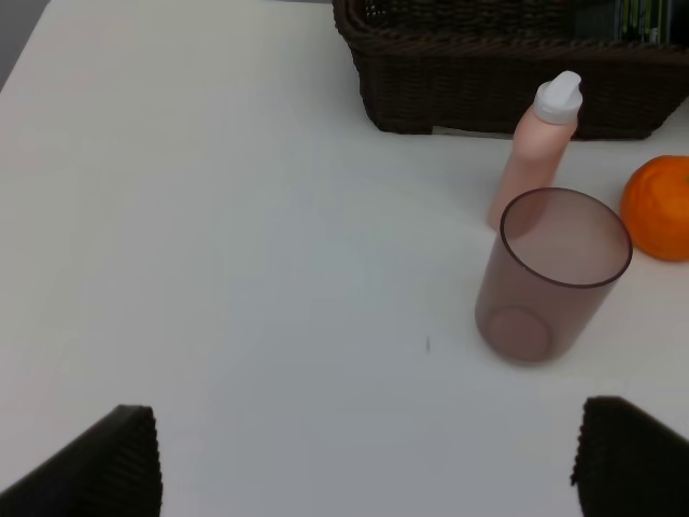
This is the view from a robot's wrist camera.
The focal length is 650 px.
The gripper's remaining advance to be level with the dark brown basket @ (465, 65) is 37.1 centimeters.
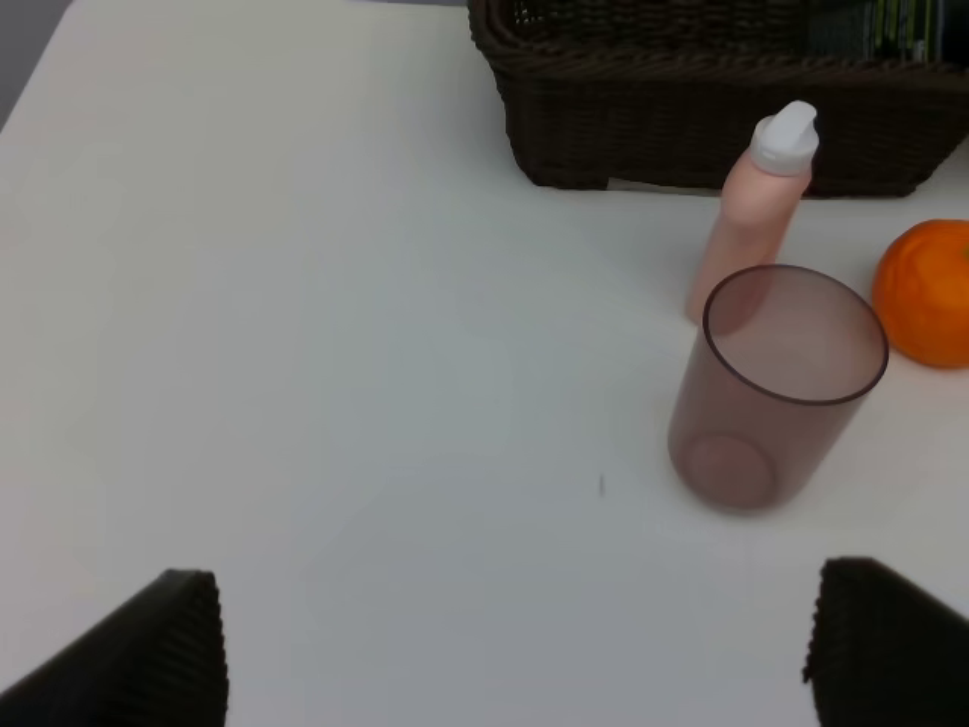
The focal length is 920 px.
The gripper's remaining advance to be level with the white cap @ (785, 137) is 30.0 centimeters.
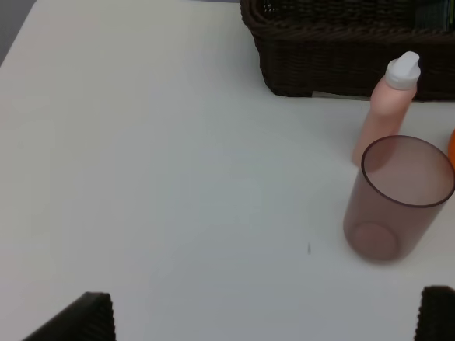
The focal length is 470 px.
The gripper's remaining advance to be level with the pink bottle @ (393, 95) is 30.0 centimeters.
